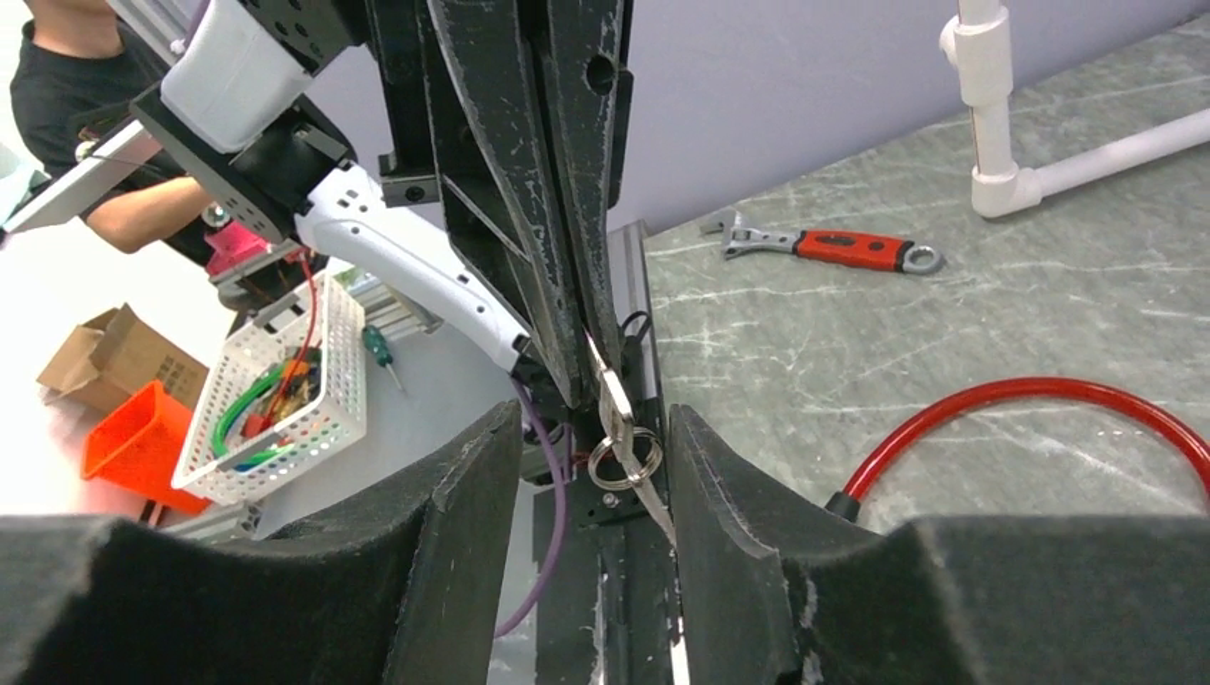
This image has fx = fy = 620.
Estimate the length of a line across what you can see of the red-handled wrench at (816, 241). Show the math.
Physical span ~ 25.2 cm
Edges: (702, 232), (938, 252)
Apparent span = sqrt((938 - 702)**2 + (252 - 232)**2) = 237 px
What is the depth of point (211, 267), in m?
1.290
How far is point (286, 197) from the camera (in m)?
0.443
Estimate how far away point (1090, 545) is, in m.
0.032
